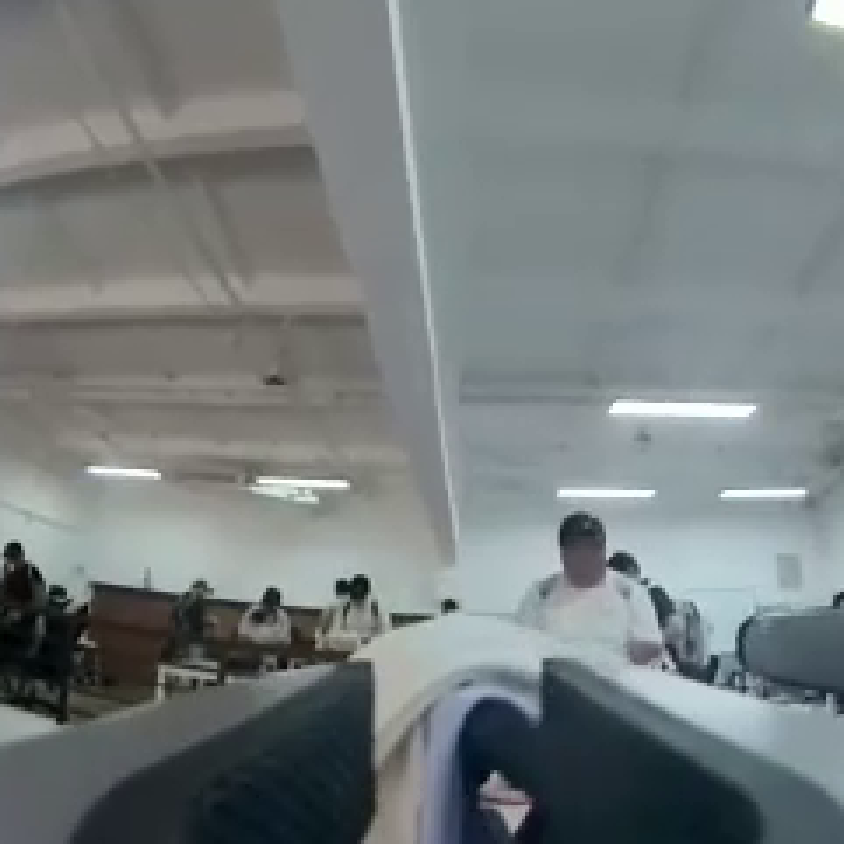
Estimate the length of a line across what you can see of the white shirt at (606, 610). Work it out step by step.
Real span: about 49.9 cm
Opposite edges: (531, 592), (656, 623)
Span in the image = sqrt((656 - 531)^2 + (623 - 592)^2) = 129 px
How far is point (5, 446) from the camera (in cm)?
546.3
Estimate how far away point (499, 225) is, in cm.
356.9
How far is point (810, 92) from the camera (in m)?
2.45
